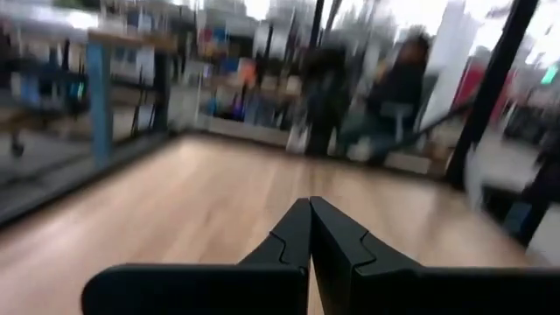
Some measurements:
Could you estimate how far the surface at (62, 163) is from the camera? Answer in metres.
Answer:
~2.01 metres
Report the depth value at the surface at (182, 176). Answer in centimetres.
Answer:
~51 centimetres
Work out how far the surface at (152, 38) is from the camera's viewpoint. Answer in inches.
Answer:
~64 inches
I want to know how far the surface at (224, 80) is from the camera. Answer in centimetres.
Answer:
~230 centimetres
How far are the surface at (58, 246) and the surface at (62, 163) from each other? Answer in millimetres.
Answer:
~2165 millimetres
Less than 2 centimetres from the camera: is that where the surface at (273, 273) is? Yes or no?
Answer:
No
